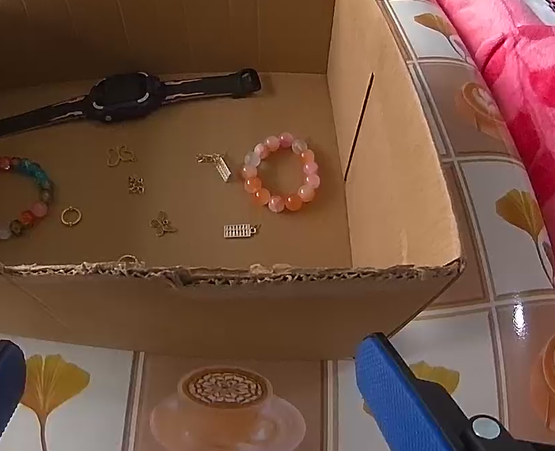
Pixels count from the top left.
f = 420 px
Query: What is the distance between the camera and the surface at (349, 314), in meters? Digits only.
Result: 0.134
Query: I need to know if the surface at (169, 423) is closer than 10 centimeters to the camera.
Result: No.
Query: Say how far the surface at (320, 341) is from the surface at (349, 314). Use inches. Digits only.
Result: 1.5
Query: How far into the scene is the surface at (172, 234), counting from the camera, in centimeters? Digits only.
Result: 23.2
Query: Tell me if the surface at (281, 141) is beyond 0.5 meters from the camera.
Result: No.
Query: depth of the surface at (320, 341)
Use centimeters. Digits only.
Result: 16.6
